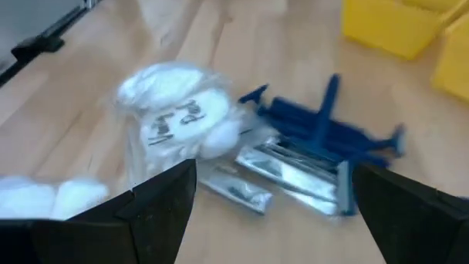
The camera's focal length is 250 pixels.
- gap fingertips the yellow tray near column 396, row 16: 24.2 centimetres
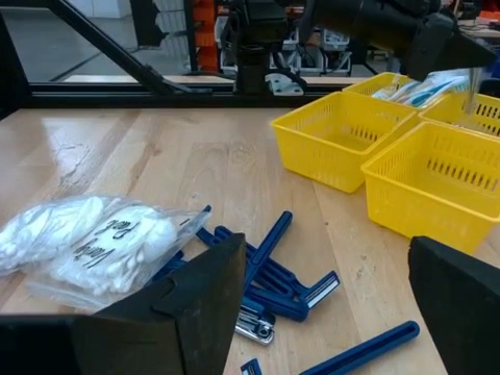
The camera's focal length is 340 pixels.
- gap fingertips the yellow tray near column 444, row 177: 32.1 centimetres
